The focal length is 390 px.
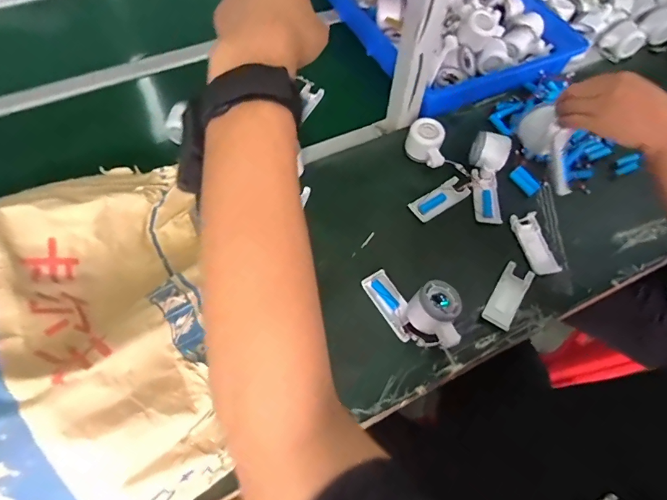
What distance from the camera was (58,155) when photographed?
2.769 feet

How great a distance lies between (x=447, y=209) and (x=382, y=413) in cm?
33.6

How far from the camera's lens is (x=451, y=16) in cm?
77.0

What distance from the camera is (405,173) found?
671 millimetres

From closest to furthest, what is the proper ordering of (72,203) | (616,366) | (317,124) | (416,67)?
(72,203)
(416,67)
(317,124)
(616,366)

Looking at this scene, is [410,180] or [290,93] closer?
[290,93]

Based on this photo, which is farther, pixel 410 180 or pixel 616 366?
pixel 616 366

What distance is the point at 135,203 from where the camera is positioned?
46.8 centimetres

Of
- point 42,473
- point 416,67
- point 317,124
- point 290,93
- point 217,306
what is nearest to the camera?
point 217,306

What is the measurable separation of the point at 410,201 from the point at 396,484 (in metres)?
0.520

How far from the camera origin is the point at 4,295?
0.344 metres

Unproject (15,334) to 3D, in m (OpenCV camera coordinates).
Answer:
(-0.267, 0.071, 0.331)

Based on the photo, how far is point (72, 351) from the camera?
35.4cm

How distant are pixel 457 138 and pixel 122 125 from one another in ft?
2.360

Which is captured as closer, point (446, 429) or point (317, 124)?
point (446, 429)

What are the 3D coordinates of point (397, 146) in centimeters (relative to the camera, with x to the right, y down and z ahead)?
(11.4, -18.3, 69.5)

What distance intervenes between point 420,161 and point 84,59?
0.732 meters

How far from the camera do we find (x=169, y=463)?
35.3 cm

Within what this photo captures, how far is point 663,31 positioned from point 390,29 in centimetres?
60.7

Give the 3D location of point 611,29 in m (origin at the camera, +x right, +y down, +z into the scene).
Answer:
(0.573, -0.456, 0.805)

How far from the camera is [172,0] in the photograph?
81.7 centimetres

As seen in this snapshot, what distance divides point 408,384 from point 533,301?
0.227m

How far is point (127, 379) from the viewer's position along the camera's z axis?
35.2 cm
